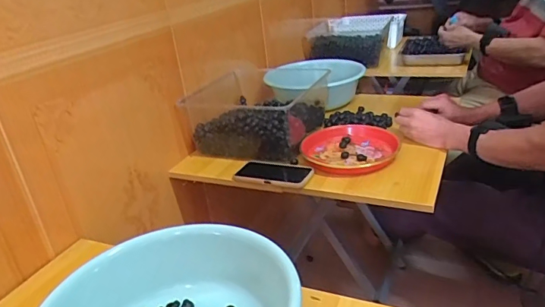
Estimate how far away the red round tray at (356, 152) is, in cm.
96.2
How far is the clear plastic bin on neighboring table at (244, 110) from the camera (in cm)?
109.0
